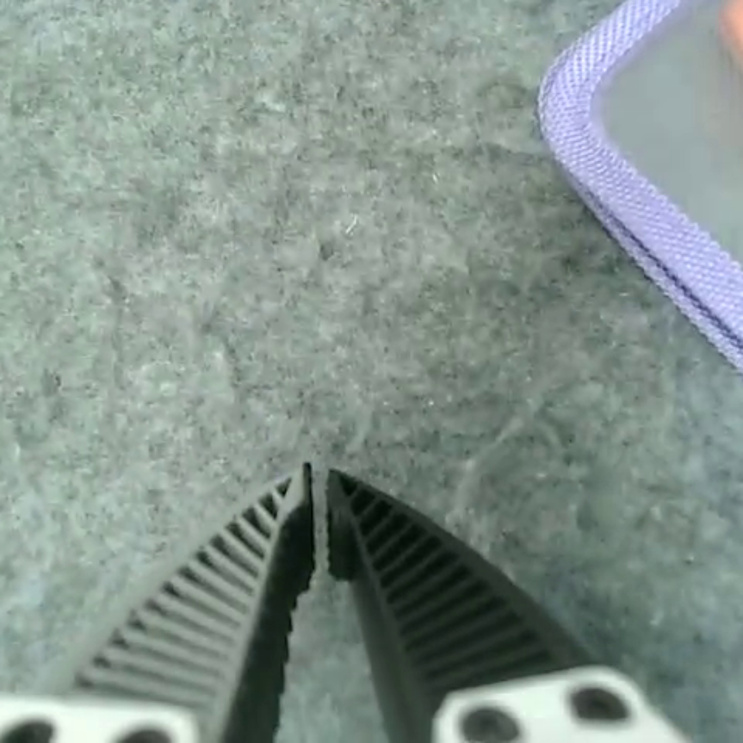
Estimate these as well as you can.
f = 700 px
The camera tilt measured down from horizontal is 74 degrees.
